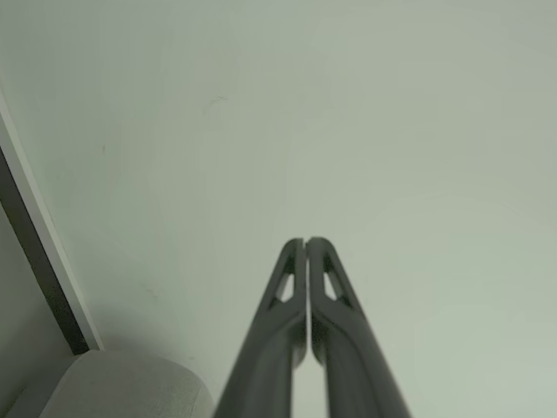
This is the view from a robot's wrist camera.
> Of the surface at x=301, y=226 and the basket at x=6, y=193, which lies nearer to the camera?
The camera can't see the basket from here.
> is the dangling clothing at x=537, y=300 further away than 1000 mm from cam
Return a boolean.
I can't see the dangling clothing here.
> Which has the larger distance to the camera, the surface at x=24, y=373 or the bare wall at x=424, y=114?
the surface at x=24, y=373
